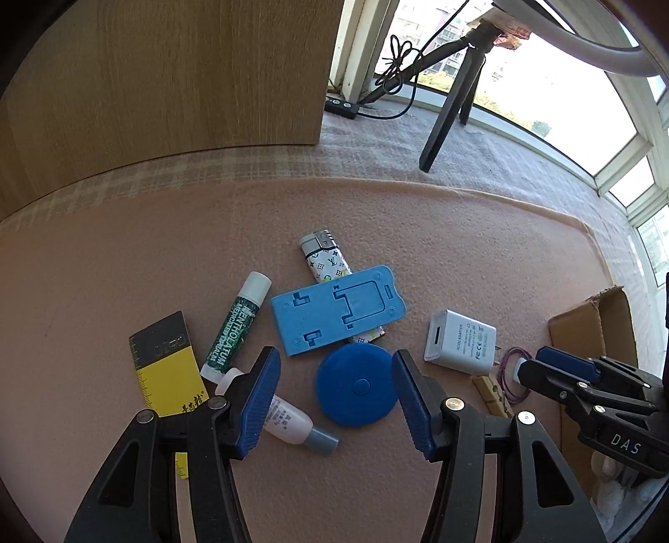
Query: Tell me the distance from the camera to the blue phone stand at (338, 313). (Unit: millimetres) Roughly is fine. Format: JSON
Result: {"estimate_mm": 152}
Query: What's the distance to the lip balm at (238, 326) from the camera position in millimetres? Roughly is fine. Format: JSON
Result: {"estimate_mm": 137}
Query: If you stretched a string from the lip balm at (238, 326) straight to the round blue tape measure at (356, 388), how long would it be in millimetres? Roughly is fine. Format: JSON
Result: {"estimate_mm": 75}
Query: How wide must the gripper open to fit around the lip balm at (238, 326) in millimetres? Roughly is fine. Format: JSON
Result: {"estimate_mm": 15}
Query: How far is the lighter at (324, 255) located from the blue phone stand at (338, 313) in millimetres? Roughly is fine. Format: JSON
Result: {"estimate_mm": 42}
